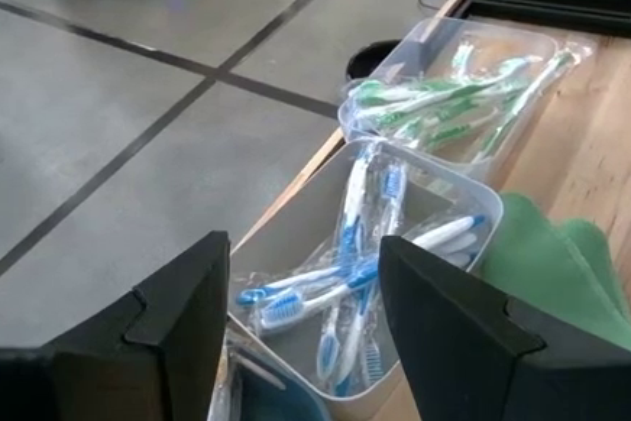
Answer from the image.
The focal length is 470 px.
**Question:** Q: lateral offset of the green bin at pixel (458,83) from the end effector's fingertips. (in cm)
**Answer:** Right by 17.8 cm.

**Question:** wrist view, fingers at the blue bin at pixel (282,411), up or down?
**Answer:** Down.

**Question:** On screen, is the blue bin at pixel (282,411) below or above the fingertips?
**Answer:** Below.

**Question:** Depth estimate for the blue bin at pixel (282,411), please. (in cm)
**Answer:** About 32.9 cm.

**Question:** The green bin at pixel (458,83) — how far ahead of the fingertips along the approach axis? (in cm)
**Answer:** About 36.8 cm.

